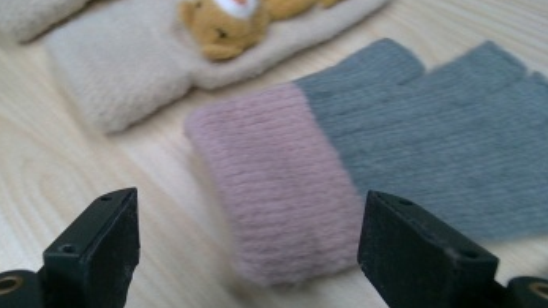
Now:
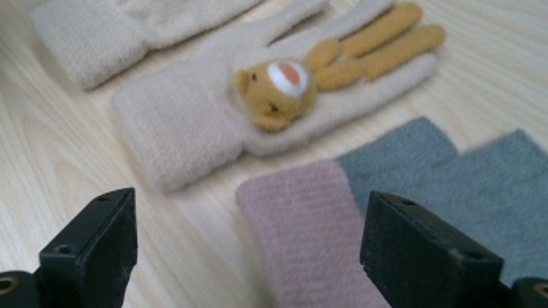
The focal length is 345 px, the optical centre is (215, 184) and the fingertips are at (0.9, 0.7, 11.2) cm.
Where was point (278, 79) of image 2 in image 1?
[223, 0]
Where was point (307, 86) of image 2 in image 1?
[256, 5]
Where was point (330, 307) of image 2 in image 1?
[294, 229]
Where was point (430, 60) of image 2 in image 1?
out of view
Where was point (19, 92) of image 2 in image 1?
out of view
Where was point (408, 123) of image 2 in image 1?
[370, 46]
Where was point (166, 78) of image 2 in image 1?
[105, 17]
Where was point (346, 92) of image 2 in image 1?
[302, 19]
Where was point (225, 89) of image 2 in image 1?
[170, 25]
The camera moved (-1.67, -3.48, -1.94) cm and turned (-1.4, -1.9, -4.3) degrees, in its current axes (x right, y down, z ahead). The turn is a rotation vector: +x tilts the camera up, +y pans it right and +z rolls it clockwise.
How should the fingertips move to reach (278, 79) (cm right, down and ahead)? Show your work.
In image 1: (223, 0)
Lens distortion: small
Without the rotation = (223, 0) rotated by (1.4, 1.9, 4.3) degrees = (249, -10)
Parallax in y = -10 - 79 = -89 px
Pixels from centre = -10 - 184 = -194 px
Depth = (focal length × move down - pixels from centre × move ahead) / parallax = (345 × (-3.48) - (-194) × (-1.94)) / (-89) = (-1200.6 - 376.36) / (-89) = -1576.96 / (-89) = 17.7 cm
Right of the camera = (x - centre x) × depth / focal length = (278 - 215) × 17.7 / 345 = 3.2 cm
Down from the camera = (y - centre y) × depth / focal length = (79 - 184) × 17.7 / 345 = -5.4 cm
From the fingertips = (right, down, depth) - fingertips = (3.2, -5.4, 17.7) - (0.9, 0.7, 11.2) = (2.3, -6.1, 6.5) cm
Between the fingers? no
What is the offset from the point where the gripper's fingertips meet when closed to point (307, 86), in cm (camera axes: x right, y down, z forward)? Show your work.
In image 1: (256, 5)
Lens distortion: small
Without the rotation = (256, 5) rotated by (1.4, 1.9, 4.3) degrees = (282, -3)
Parallax in y = -3 - 86 = -89 px
Pixels from centre = -3 - 184 = -187 px
Depth = (focal length × move down - pixels from centre × move ahead) / parallax = (345 × (-3.48) - (-187) × (-1.94)) / (-89) = (-1200.6 - 362.78) / (-89) = -1563.38 / (-89) = 17.6 cm
Right of the camera = (x - centre x) × depth / focal length = (307 - 215) × 17.6 / 345 = 4.7 cm
Down from the camera = (y - centre y) × depth / focal length = (86 - 184) × 17.6 / 345 = -5.0 cm
From the fingertips = (right, down, depth) - fingertips = (4.7, -5.0, 17.6) - (0.9, 0.7, 11.2) = (3.8, -5.7, 6.4) cm
Between the fingers? no
